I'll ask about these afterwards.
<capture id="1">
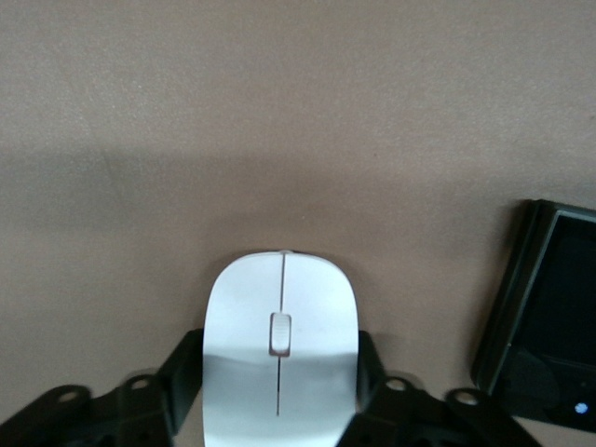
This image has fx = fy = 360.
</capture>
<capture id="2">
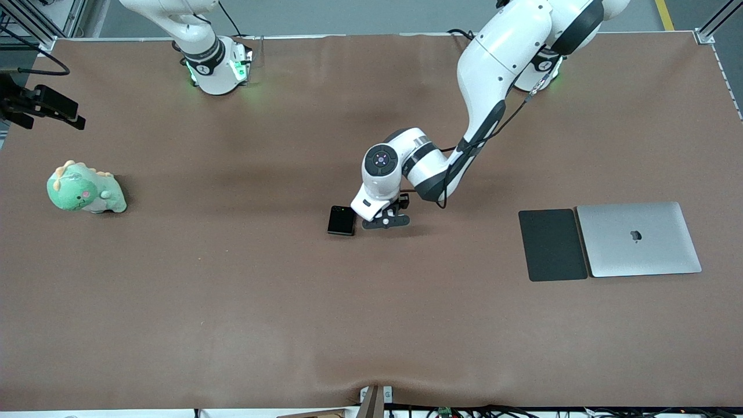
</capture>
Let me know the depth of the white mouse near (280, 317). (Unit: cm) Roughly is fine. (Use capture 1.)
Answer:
13 cm
